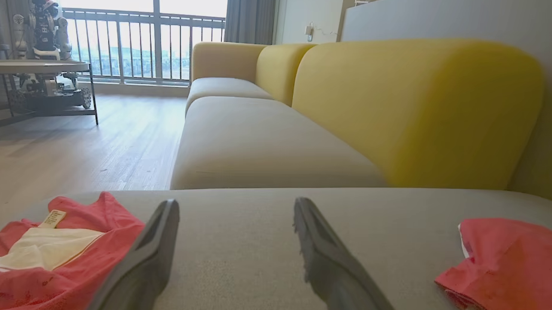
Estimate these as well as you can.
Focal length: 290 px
[INFO] depth of the folded plain red garment @ (x=528, y=289): 28.7 centimetres
[INFO] nearer the camera, the point at (x=475, y=241) or the point at (x=495, y=21): The point at (x=475, y=241)
[INFO] the round table @ (x=24, y=67) depth (from camera): 159.2 centimetres
[INFO] viewer distance to the point at (x=185, y=134): 98.8 centimetres
[INFO] farther one between the point at (x=241, y=106) and the point at (x=399, y=226): The point at (x=241, y=106)
[INFO] range to the point at (x=280, y=110): 143.4 centimetres
[INFO] 3D dist the folded plain red garment @ (x=528, y=289) to the round table @ (x=24, y=67): 227.6 centimetres
[INFO] the point at (x=335, y=200) distance from lens: 51.3 centimetres
